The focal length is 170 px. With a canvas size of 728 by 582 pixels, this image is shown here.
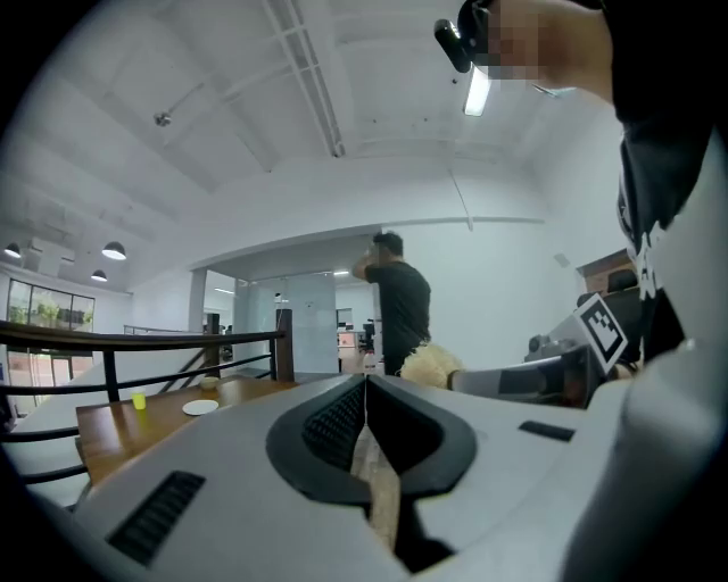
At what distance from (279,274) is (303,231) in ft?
8.707

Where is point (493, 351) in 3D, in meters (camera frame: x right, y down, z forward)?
(1.457, 0.686, 1.589)

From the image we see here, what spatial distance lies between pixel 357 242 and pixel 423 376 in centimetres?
348.6

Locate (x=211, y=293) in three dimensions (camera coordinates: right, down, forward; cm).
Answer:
(-371.5, 7.7, 340.1)

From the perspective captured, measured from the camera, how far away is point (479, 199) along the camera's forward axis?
180.7cm

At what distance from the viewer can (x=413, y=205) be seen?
190.1 cm

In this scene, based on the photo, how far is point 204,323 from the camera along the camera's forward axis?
9.732 ft

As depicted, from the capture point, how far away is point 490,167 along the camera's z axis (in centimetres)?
185.5

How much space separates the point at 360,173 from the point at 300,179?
89.5 cm

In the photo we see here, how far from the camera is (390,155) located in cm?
209.1

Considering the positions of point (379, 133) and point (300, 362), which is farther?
point (300, 362)

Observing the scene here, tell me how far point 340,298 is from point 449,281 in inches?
115.96

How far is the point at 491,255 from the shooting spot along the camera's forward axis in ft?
5.680

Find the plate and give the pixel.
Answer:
(199,407)

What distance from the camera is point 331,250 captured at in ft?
11.912

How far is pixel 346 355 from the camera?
4.164 meters

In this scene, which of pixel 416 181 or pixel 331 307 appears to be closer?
pixel 416 181

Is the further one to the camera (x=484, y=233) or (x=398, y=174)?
(x=398, y=174)
